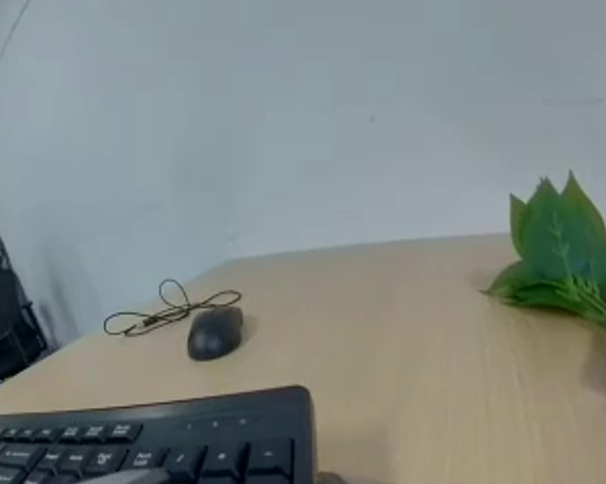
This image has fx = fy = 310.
Relative to the camera, point (x=223, y=174) sits at a depth of seventy-eight centimetres.
The estimated distance from point (x=198, y=474) to point (x=94, y=119) is one hundred twenty centimetres.
Point (x=198, y=474) has a depth from the camera of nine centimetres.
Checking point (x=121, y=260) against point (x=103, y=92), the one with less depth is point (x=103, y=92).
In this image, the depth of point (x=39, y=256) is roughly one hundred thirty-seven centimetres.
As far as I can tell, point (x=94, y=119) is ninety-two centimetres from the camera.
Between point (x=223, y=174) and point (x=121, y=260), the distance is sixty centimetres.
